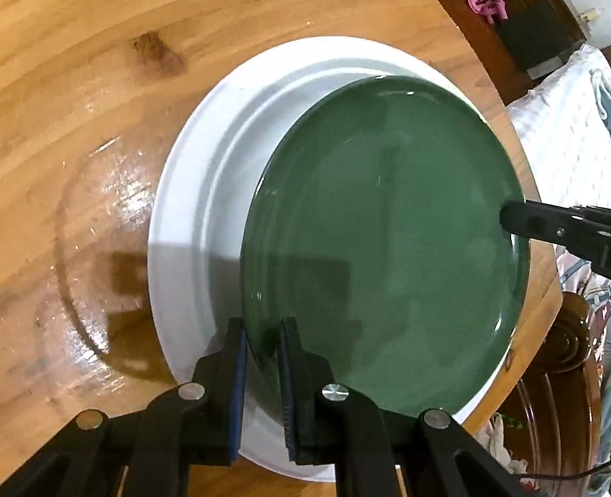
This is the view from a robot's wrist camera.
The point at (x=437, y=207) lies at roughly 162mm from the camera.
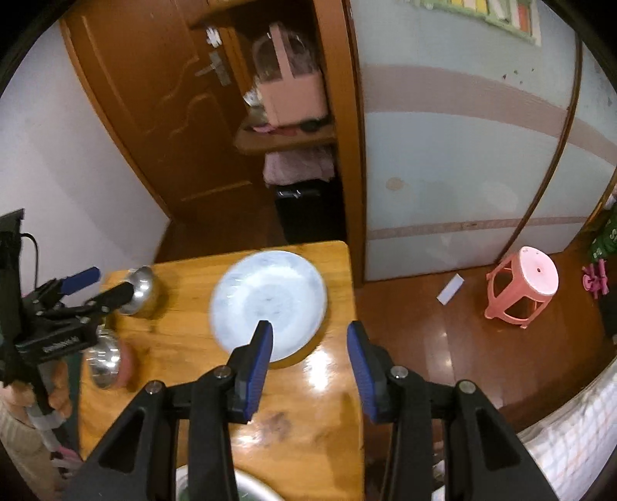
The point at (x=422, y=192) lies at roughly 627mm from the camera.
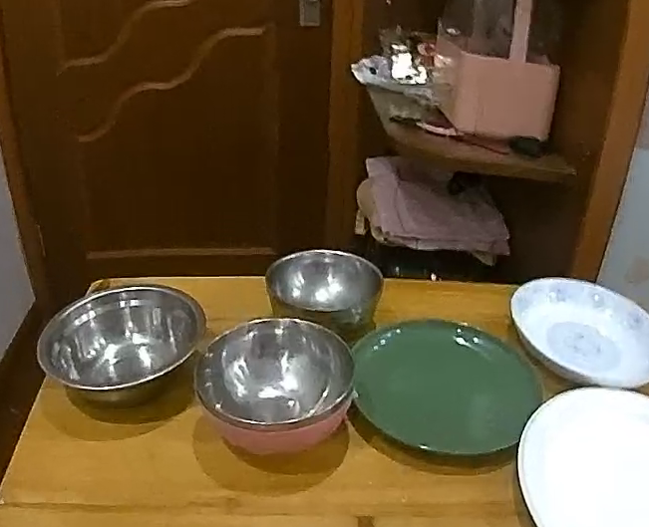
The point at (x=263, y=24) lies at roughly 1387mm from the camera.
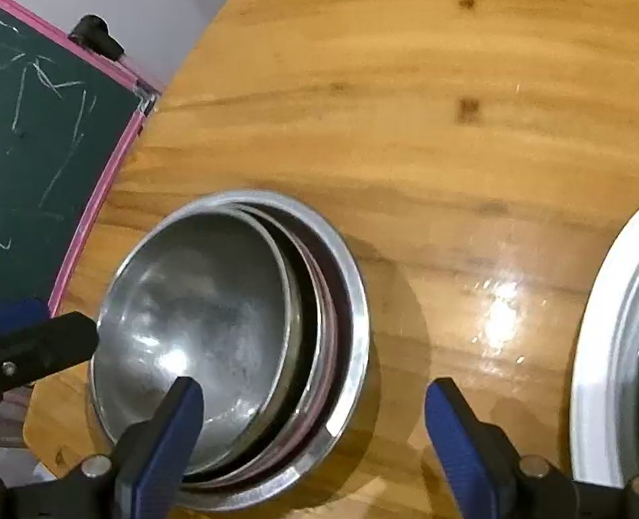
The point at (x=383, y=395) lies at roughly 188mm from the camera.
